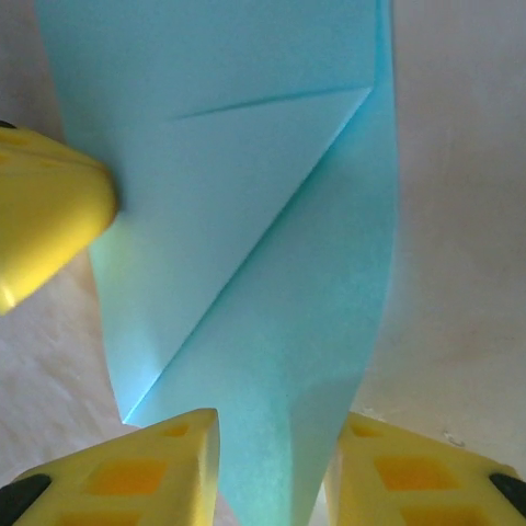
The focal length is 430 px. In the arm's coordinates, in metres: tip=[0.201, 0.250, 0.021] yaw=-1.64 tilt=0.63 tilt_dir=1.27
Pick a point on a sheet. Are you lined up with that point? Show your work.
Sheet: at (279, 329)
Where the gripper would land if lowered vertically: (302, 400)
Error right in the picture ≈ -0.006 m
Error up in the picture ≈ 0.018 m
Picture right, in the arm's axes = (cos(yaw), sin(yaw)) = (cos(-1.64), sin(-1.64)) = (-0.069, -0.998)
Picture up, in the arm's axes = (-sin(yaw), cos(yaw)) = (0.998, -0.069)
Move = error right × picture right + error up × picture up = -0.006 × (-0.069, -0.998) + 0.018 × (0.998, -0.069) = (0.018, 0.005) m
Goal = tip + move = (0.201, 0.250) + (0.018, 0.005) = (0.219, 0.255) m
Length of the move = √(0.018² + 0.005²) = 0.019 m
Lined up (within 0.02 m)? 0.019 < 0.02, so yes
